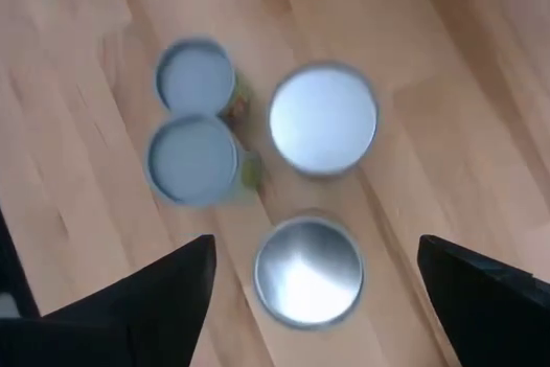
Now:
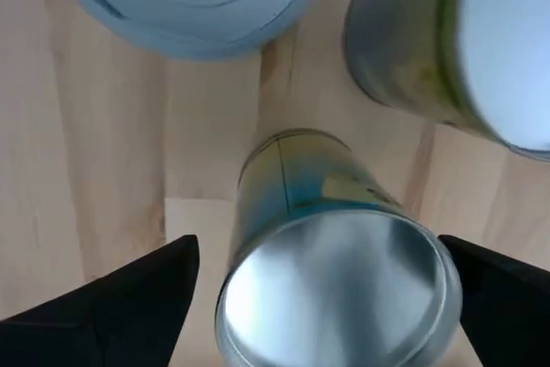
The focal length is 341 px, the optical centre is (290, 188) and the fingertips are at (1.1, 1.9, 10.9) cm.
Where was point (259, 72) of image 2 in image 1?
[259, 198]
